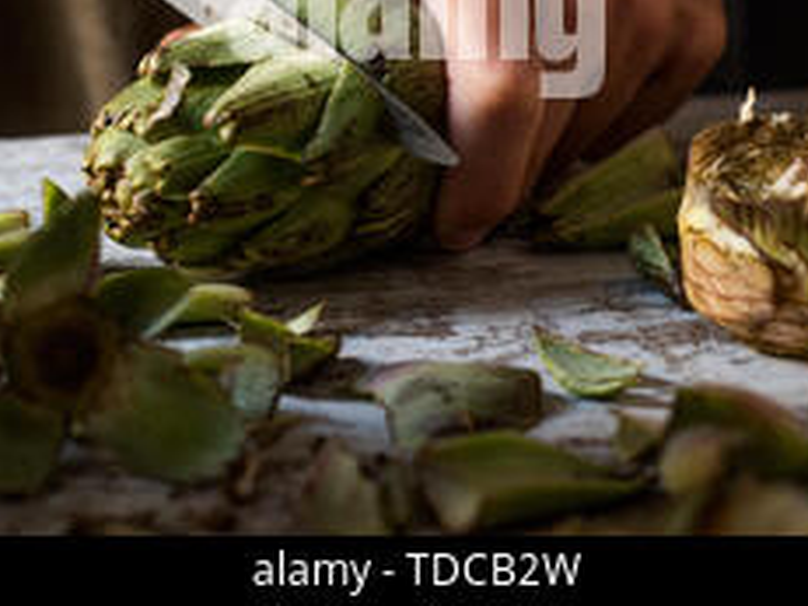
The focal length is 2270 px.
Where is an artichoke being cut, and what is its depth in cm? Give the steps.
Pixel: (271, 134)
Edge pixels: (106, 215), (435, 61)
Size in pixels = √((435 - 106)² + (215 - 61)²) = 363 px
Actual size ≈ 8.5 cm
Distance = focal length × actual size / size in pixels = 2270 × 8.5 / 363 = 53.2 cm
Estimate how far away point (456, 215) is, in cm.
55.7
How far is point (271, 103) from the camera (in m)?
0.529
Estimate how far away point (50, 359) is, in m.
0.464
